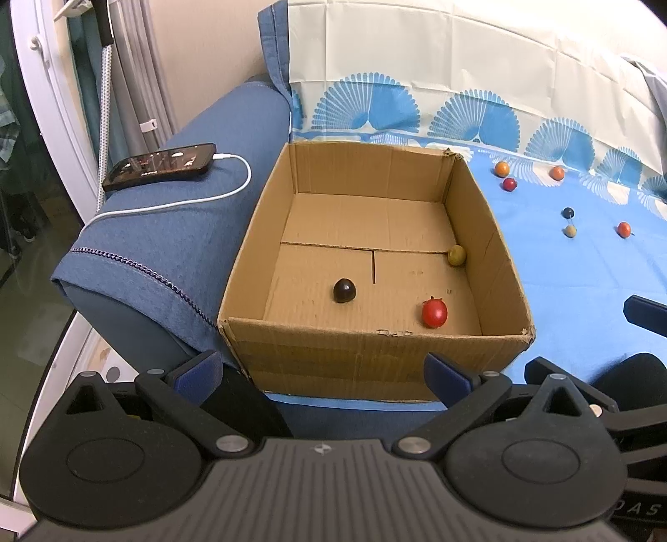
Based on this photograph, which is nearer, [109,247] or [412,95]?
[109,247]

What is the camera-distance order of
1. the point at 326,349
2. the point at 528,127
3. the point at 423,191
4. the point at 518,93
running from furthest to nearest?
the point at 528,127 → the point at 518,93 → the point at 423,191 → the point at 326,349

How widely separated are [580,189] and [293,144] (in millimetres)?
756

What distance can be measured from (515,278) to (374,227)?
0.811 ft

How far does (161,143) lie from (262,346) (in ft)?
3.010

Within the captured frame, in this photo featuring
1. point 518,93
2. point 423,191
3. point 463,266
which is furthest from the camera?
point 518,93

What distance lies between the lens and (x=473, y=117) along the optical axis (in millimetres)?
653

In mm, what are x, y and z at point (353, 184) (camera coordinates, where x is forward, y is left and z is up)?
(507, -47, 159)

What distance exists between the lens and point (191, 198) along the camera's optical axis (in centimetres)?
32.8

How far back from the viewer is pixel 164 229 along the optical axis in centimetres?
29.3

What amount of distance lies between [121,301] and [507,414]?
287 mm

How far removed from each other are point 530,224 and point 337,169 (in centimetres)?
39.9

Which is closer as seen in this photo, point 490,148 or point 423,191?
point 423,191

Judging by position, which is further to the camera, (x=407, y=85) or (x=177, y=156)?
(x=407, y=85)

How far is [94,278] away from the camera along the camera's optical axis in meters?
0.238

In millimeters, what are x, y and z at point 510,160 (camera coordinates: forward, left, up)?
(655, -476, 304)

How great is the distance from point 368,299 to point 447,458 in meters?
0.335

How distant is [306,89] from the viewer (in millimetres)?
656

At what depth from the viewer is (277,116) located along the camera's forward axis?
0.589m

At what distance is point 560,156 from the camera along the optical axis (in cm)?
66.1

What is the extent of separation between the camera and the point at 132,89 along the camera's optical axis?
59.8 centimetres

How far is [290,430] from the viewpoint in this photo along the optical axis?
0.325 meters

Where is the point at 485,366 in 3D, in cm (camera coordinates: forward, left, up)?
(25.5, -15.0, -8.2)
